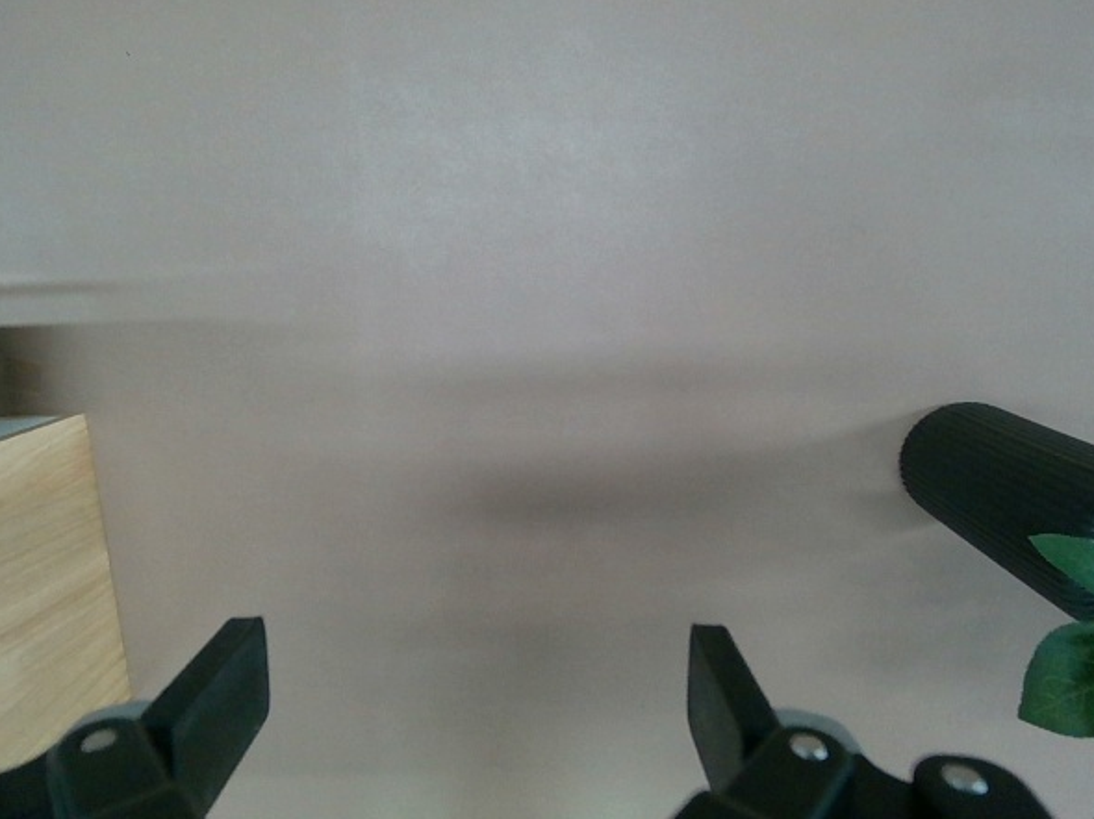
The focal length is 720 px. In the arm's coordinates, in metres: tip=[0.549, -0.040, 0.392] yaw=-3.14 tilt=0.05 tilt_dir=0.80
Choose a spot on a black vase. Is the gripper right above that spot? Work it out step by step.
Black vase: at (994, 475)
Going straight down, the gripper lands at: (530, 377)
Gap right in the picture ≈ 0.283 m
Gap up in the picture ≈ -0.042 m
Picture right, in the arm's axes = (cos(yaw), sin(yaw)) = (cos(-3.14), sin(-3.14)) = (-1.000, -0.002)
Picture up, in the arm's axes = (-sin(yaw), cos(yaw)) = (0.002, -1.000)
Move = gap right × picture right + gap up × picture up = 0.283 × (-1.000, -0.002) + (-0.042) × (0.002, -1.000) = (-0.283, 0.041) m
New position = tip + move = (0.549, -0.040) + (-0.283, 0.041) = (0.266, 0.001) m
Length of the move = √((-0.283)² + 0.041²) = 0.286 m
Lined up (within 0.02 m)? 0.286 ≥ 0.02, so no
